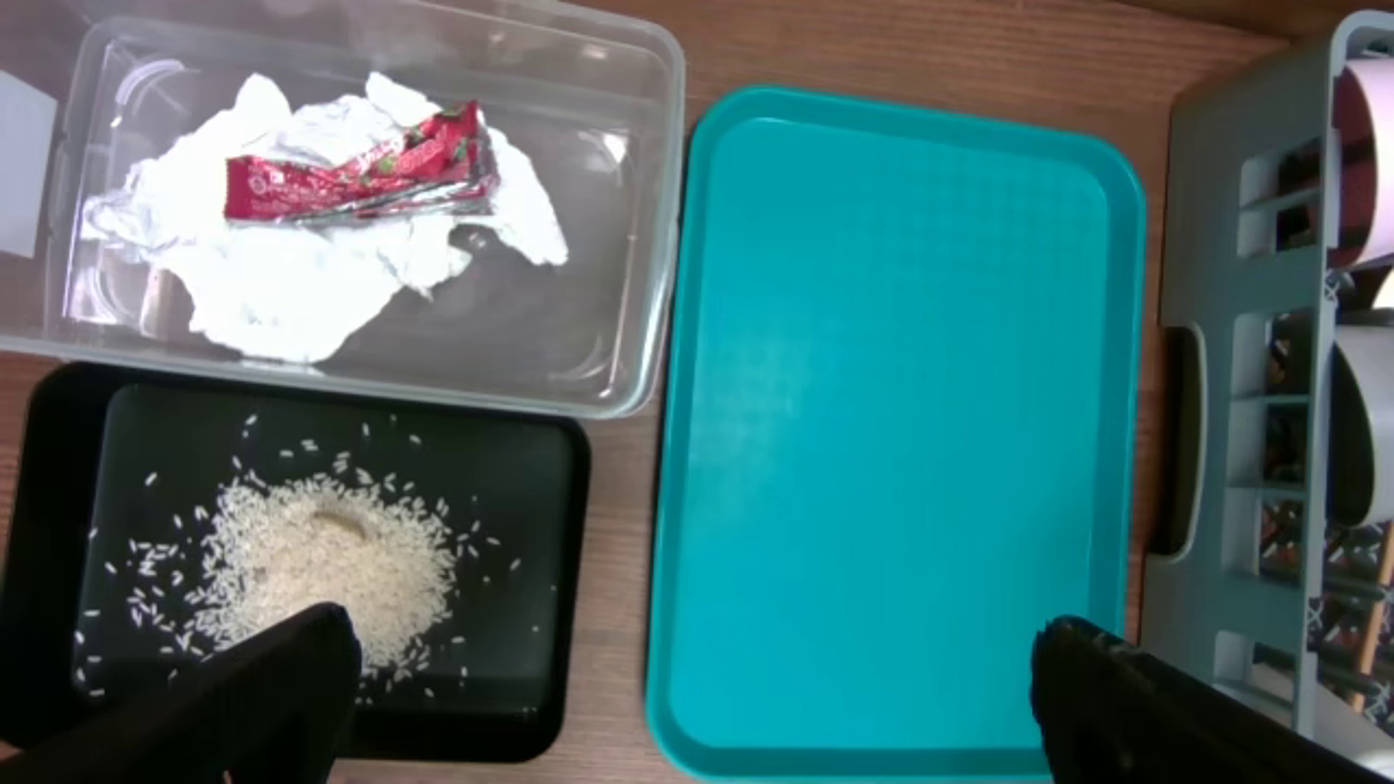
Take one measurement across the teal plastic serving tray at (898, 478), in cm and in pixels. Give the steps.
Physical size ≈ 30.3 cm
Edge pixels: (667, 427), (1132, 456)
Apparent size = √((1132 - 667)² + (456 - 427)²) = 466 px
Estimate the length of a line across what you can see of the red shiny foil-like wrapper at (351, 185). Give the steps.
Physical size ≈ 13.3 cm
Edge pixels: (225, 215), (490, 153)
Apparent size = √((490 - 225)² + (215 - 153)²) = 272 px
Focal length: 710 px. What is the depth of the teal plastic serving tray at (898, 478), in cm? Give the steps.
Depth = focal length × physical size / apparent size = 710 × 30.3 / 466 = 46.2 cm
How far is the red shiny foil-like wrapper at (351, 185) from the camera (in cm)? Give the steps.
Depth = focal length × physical size / apparent size = 710 × 13.3 / 272 = 34.7 cm
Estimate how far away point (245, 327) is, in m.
0.371
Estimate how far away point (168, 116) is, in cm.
38.2
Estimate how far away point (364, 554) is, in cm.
39.2
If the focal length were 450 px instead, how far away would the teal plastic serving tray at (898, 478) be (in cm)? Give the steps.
Depth = focal length × physical size / apparent size = 450 × 30.3 / 466 = 29.3 cm
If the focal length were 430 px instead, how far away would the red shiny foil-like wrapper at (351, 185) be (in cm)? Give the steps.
Depth = focal length × physical size / apparent size = 430 × 13.3 / 272 = 21.0 cm
